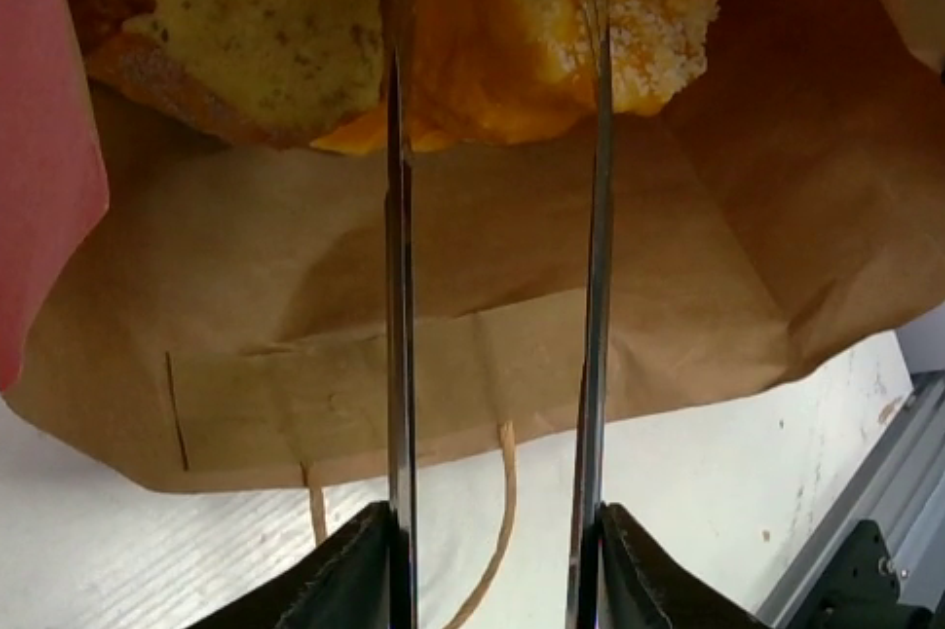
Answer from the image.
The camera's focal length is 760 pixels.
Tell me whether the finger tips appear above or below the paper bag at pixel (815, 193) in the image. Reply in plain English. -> The finger tips appear below the paper bag at pixel (815, 193) in the image.
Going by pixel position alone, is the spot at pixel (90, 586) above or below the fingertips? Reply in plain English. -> In the image, the spot at pixel (90, 586) is below the fingertips.
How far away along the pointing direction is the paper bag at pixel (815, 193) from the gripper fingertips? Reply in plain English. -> 17.0 cm forward.
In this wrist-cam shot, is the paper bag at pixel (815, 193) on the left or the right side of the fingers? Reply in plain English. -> Right, that's it.
